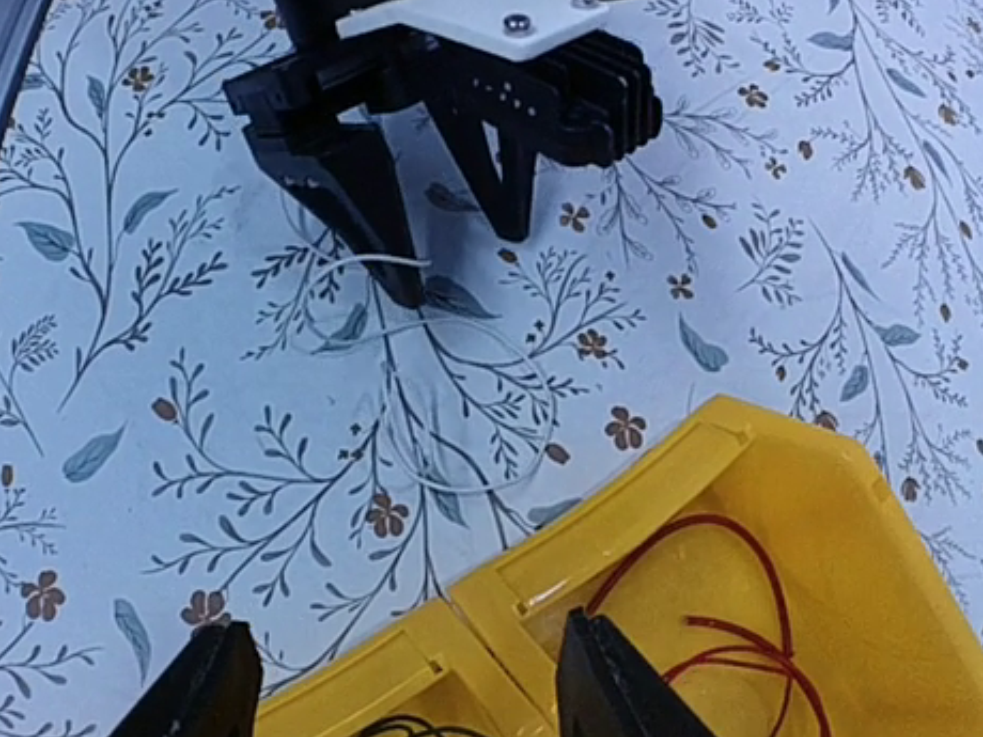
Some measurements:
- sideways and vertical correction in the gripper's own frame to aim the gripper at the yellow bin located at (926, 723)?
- Shift 18.2 cm to the right and 12.4 cm down.
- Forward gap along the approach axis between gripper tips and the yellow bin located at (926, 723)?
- About 2.8 cm along the axis.
